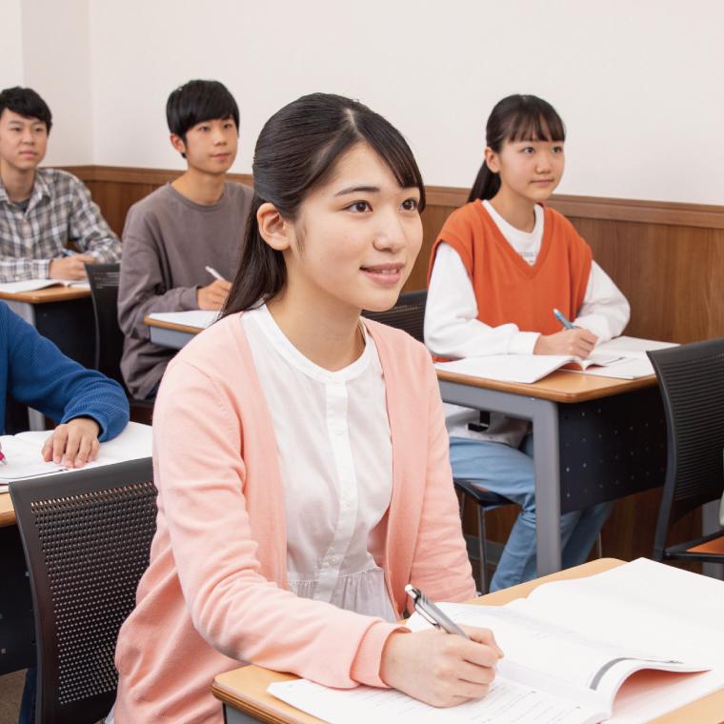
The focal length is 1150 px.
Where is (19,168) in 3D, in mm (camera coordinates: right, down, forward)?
(-1338, -757, 4500)

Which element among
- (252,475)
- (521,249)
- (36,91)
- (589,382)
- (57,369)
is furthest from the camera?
(36,91)

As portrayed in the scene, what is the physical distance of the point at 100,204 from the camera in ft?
17.7

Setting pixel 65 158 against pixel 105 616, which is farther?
pixel 65 158

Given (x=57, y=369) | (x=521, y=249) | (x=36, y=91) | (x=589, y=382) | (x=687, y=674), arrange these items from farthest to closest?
(x=36, y=91) > (x=521, y=249) > (x=589, y=382) > (x=57, y=369) > (x=687, y=674)

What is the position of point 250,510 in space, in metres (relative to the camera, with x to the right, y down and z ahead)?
(-0.13, 0.17, 1.33)

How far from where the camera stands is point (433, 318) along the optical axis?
2969mm

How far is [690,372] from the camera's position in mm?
2361

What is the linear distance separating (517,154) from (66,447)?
1.62 meters

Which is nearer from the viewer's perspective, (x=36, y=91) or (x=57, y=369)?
(x=57, y=369)

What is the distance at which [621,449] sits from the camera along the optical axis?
274 cm

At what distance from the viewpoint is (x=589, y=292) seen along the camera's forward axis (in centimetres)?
323

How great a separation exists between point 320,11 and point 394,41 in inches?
16.4

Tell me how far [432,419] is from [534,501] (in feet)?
4.06

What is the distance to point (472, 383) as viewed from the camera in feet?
8.72

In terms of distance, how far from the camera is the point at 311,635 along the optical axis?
112cm

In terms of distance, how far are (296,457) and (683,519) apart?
2196 millimetres

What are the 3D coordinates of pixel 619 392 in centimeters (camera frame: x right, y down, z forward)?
(59, 7, 265)

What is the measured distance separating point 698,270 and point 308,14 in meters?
1.84

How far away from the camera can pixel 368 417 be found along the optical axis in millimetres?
1461

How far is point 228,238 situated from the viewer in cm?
385

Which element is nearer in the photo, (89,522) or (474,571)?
(89,522)

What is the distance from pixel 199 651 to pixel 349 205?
54 cm
